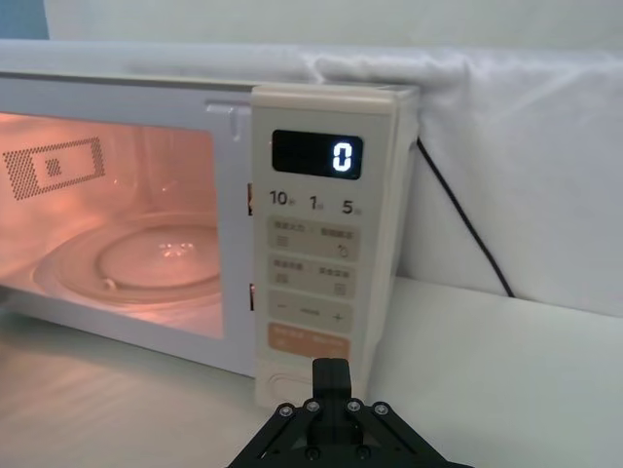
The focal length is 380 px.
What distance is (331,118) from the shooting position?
0.676ft

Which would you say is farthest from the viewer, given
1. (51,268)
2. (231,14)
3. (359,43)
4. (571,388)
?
(231,14)

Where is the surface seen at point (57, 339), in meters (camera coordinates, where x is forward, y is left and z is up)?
(0.392, 0.261, -0.107)

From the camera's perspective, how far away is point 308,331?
262 mm

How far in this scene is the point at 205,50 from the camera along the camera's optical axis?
53.0 cm

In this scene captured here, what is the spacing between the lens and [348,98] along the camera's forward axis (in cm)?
20.1

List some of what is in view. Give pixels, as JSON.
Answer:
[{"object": "black cable", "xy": [470, 227]}]

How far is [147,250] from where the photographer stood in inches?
18.57

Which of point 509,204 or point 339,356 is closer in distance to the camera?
point 339,356

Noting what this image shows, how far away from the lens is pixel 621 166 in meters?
0.408

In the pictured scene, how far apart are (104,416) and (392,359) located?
10.46 inches

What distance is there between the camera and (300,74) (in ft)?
1.603

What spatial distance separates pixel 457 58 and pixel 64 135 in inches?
19.45

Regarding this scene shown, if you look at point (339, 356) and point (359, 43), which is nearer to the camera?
point (339, 356)

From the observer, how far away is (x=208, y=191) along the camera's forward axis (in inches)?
23.63

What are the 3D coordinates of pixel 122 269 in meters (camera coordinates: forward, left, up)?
(0.429, 0.212, -0.037)

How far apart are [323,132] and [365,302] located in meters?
0.107

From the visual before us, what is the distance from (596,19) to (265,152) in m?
0.492
